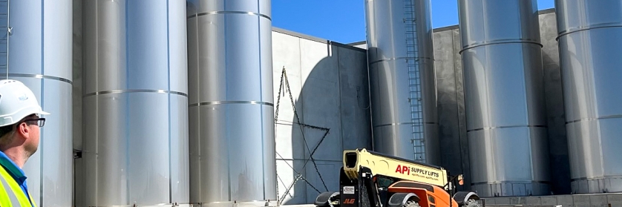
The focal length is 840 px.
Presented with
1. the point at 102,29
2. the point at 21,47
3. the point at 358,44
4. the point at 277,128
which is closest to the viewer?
the point at 21,47

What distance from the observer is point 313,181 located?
1120 inches

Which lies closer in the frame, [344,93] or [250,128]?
[250,128]

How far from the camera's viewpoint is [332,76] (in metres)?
30.0

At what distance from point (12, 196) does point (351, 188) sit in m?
14.0

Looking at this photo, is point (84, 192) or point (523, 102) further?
point (523, 102)

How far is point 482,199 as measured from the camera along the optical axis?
80.8 ft

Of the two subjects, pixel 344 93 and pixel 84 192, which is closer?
pixel 84 192

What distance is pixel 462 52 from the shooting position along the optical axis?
28832 mm

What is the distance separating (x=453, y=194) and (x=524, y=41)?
9.47 metres

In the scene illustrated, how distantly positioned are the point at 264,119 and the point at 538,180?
9.66 m

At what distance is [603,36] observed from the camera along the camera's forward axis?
85.5 ft

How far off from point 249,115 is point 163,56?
3202mm

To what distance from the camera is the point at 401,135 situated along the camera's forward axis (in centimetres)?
2884

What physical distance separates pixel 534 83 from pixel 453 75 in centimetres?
505

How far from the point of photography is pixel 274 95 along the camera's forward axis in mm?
26849

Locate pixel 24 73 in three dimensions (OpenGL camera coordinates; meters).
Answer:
(-5.90, 0.63, -17.10)

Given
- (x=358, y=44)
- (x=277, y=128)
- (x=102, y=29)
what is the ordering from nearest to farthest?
(x=102, y=29)
(x=277, y=128)
(x=358, y=44)

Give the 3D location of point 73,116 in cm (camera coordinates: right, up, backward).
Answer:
(-586, -31, -2059)

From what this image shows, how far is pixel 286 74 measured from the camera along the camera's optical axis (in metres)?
27.9

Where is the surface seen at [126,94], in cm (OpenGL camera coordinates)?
(-433, 21, -1960)

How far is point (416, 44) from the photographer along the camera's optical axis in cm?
2901

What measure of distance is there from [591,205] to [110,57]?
14.9 metres
